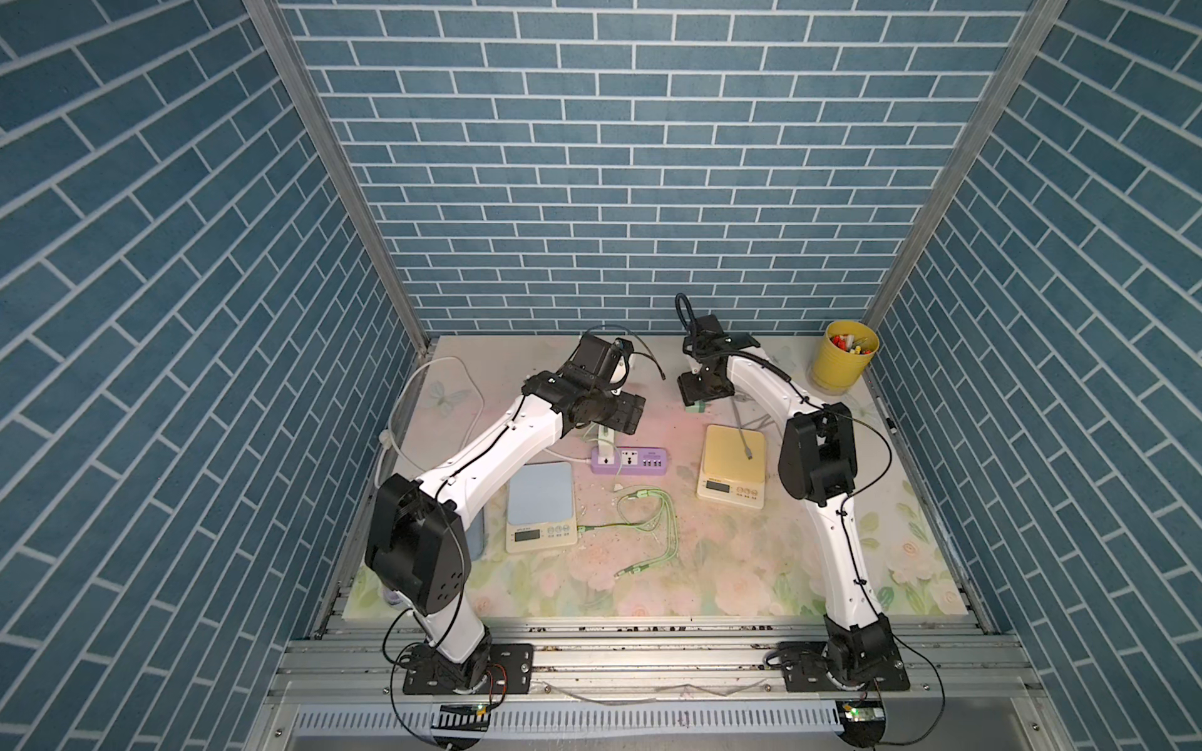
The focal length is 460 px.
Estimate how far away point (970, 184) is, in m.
0.89
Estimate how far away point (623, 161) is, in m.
0.90
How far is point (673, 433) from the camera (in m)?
1.06
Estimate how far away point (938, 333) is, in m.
0.97
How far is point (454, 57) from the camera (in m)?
0.77
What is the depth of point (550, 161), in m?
0.91
